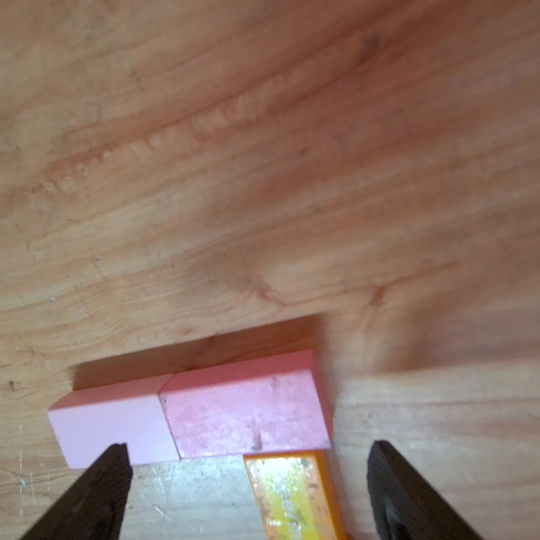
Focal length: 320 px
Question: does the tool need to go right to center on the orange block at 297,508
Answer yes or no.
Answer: yes

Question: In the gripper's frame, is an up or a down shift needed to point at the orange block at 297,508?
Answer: down

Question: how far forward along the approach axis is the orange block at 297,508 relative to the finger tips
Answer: roughly 0.4 in

